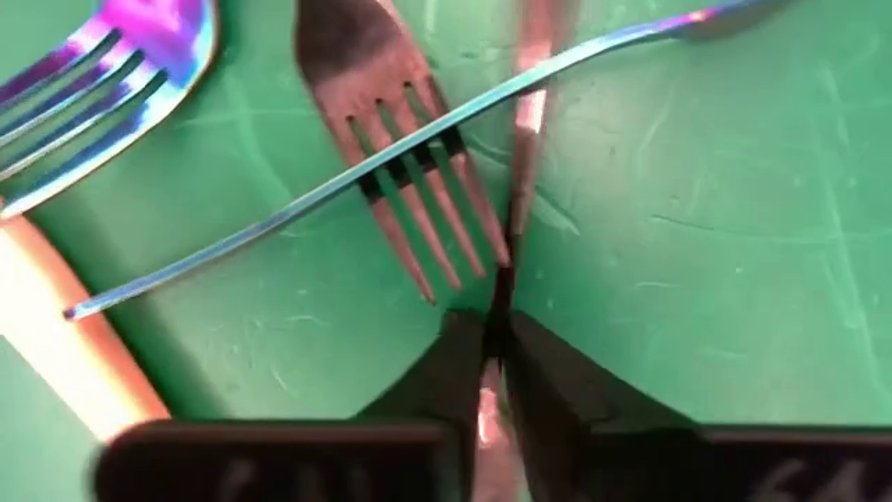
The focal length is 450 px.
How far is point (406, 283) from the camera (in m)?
0.09
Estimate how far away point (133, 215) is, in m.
0.09
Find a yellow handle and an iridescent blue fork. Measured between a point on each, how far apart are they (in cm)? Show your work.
Yellow handle: pixel (75, 353), depth ≈ 8.9 cm
Iridescent blue fork: pixel (147, 39), depth ≈ 7.8 cm
Difference across the image ≈ 6.1 cm
Depth difference = 8.9 − 7.8 = 1.1 cm
Distance = √(difference across the image² + depth difference²) = √(6.1² + 1.1²) = 6.2 cm
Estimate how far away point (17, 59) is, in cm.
7.9
